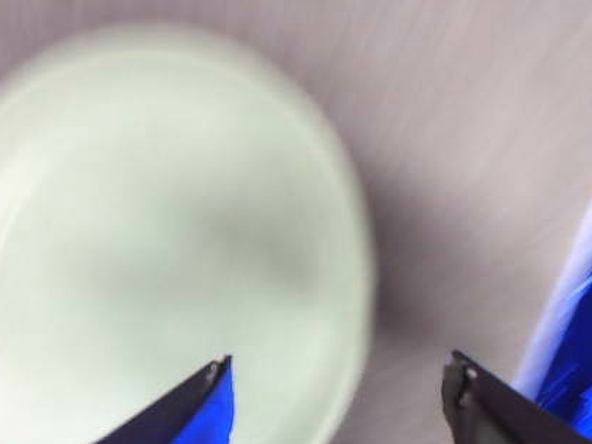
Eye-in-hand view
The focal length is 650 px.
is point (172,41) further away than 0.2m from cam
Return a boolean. true
